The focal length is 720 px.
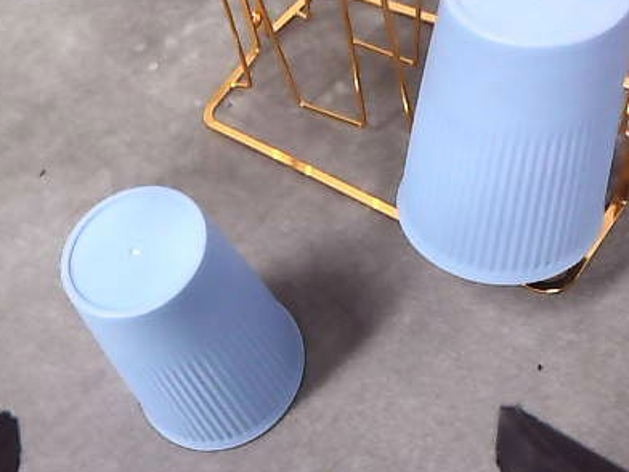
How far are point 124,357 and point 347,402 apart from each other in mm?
107

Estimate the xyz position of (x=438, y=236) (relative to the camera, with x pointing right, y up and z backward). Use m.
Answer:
(0.049, 0.000, -0.290)

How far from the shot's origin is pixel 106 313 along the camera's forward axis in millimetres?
242

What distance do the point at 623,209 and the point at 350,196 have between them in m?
0.128

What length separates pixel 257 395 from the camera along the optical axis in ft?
0.987

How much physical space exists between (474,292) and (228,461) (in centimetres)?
13.5

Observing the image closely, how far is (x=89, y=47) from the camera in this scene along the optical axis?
0.488 metres

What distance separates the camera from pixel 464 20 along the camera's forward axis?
0.228 metres

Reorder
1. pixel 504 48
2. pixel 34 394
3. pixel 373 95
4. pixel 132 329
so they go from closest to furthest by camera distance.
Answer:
1. pixel 504 48
2. pixel 132 329
3. pixel 34 394
4. pixel 373 95

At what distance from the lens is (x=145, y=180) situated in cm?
41.4

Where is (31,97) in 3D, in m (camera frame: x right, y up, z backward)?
(-0.188, 0.092, -0.472)

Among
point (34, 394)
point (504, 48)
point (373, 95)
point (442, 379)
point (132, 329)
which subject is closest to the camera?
point (504, 48)

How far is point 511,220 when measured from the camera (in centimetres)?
26.7

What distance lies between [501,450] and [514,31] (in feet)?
0.457

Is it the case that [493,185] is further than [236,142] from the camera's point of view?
No

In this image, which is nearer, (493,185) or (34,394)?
(493,185)

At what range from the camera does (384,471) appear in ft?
0.989

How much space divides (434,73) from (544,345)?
0.137 meters

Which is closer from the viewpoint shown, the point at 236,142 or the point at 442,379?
the point at 442,379

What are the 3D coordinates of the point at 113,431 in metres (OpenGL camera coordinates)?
(-0.095, -0.092, -0.332)

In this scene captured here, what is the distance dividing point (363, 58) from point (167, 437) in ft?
0.801

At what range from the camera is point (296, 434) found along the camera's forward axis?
31.6 cm

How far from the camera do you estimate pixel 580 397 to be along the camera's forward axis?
30.5cm
